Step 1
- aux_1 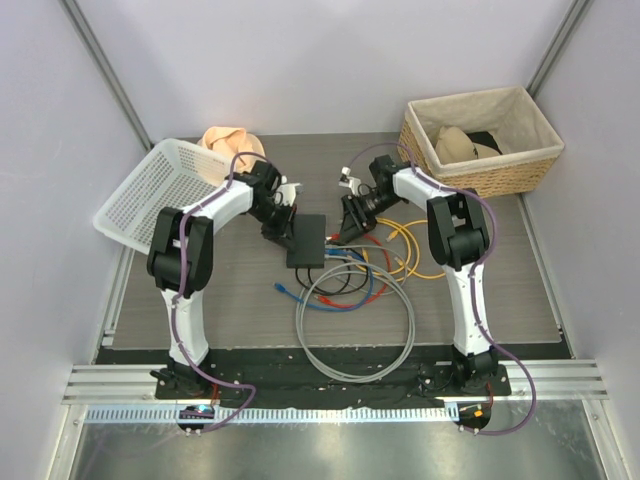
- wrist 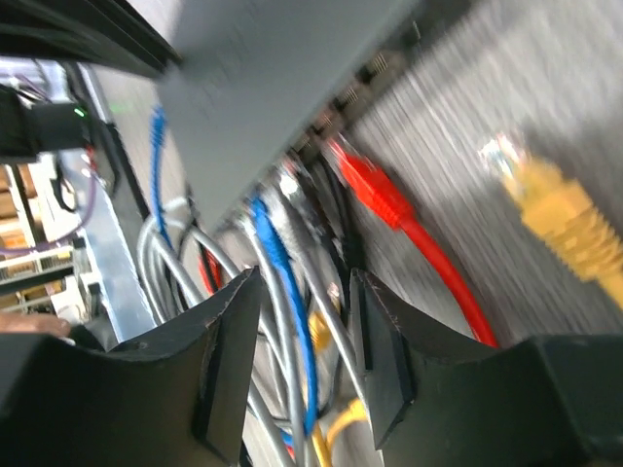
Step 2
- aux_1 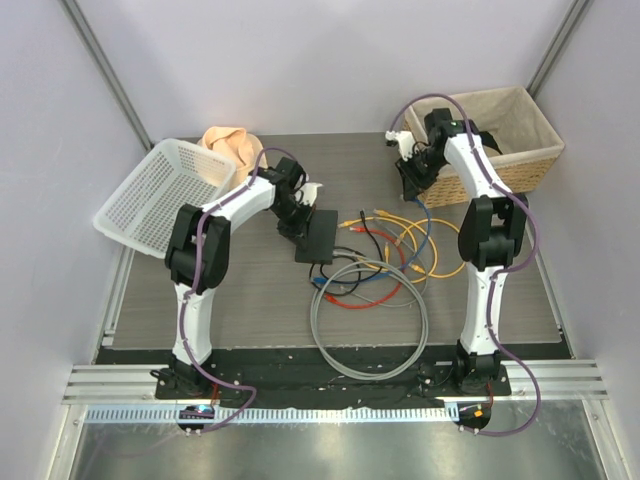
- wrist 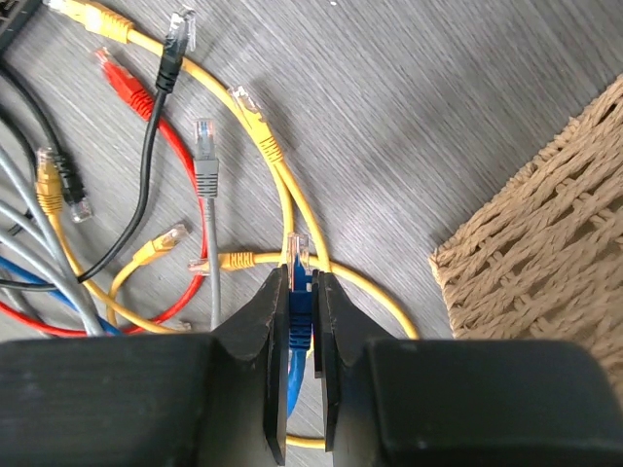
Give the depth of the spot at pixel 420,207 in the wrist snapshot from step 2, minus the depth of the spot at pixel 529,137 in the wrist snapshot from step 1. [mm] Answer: 120
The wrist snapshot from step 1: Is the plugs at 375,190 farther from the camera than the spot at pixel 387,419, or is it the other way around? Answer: plugs at 375,190
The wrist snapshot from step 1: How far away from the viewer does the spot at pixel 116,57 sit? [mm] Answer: 174
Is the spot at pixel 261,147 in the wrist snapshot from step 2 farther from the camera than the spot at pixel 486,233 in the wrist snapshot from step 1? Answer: Yes
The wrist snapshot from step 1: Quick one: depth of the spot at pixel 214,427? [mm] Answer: 75
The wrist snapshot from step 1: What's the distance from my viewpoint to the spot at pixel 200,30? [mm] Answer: 170
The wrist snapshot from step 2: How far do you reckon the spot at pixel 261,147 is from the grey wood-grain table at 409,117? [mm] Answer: 83
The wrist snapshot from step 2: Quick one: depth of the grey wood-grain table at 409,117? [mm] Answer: 205
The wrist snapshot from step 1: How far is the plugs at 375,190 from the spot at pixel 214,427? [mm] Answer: 92
